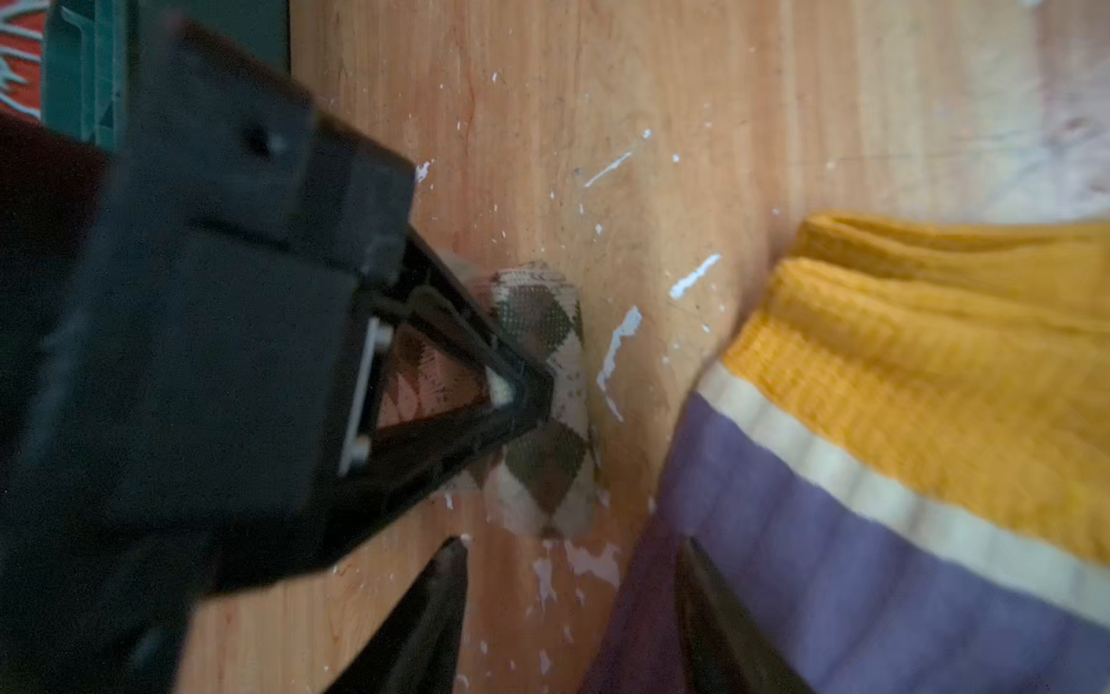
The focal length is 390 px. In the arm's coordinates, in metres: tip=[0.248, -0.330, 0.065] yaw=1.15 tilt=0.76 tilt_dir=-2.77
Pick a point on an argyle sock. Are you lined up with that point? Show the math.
Argyle sock: at (548, 457)
Where the gripper would land if lowered vertically: (643, 493)
Gap right in the image: about -0.023 m
Gap up in the image: about 0.014 m
Image right, in the arm's axes = (cos(yaw), sin(yaw)) = (cos(1.15), sin(1.15)) = (0.408, 0.913)
Image up, in the arm's axes = (-sin(yaw), cos(yaw)) = (-0.913, 0.408)
Move = gap right * image right + gap up * image up = -0.023 * (0.408, 0.913) + 0.014 * (-0.913, 0.408) = (-0.022, -0.015) m
Goal = tip + move = (0.248, -0.330) + (-0.022, -0.015) = (0.226, -0.345) m
Distance to move = sqrt((-0.022)^2 + (-0.015)^2) = 0.027 m
Lined up (within 0.02 m)? 0.027 >= 0.02, so no
